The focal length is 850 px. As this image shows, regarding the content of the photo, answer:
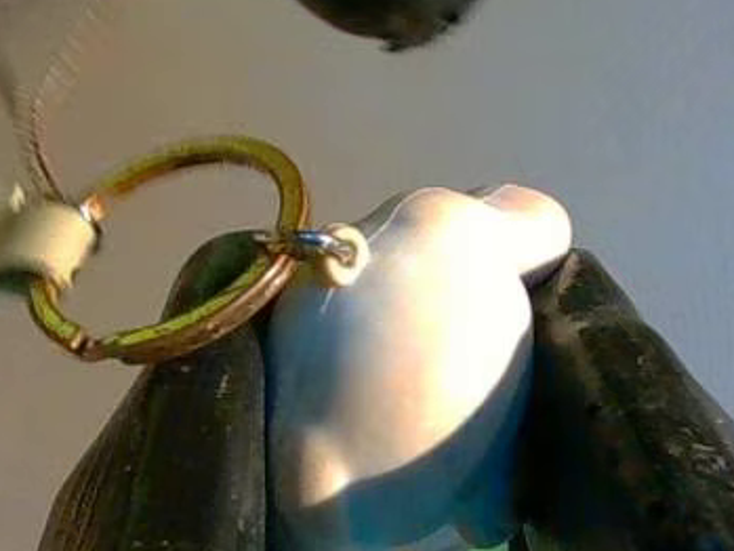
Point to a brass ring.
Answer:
[169, 255]

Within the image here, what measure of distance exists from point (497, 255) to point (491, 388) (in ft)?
0.041

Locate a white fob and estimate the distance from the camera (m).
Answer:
(398, 381), 0.072 m

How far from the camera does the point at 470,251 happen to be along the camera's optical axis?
78 mm

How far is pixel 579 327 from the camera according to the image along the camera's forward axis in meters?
0.076

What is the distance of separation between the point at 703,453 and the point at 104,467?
4.5 centimetres

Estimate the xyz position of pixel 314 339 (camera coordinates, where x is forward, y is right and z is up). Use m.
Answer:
(0.075, -0.005, -0.006)

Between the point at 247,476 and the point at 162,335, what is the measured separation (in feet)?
0.051

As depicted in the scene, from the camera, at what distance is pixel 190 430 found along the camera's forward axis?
0.065 m

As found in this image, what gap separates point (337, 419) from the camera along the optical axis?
73 millimetres

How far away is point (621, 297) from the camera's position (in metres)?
0.080

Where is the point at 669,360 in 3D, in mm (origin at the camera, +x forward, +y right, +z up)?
(72, 25, -7)

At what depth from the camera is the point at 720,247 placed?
16.32 inches

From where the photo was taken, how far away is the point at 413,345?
73mm

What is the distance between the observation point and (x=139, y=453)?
0.064m
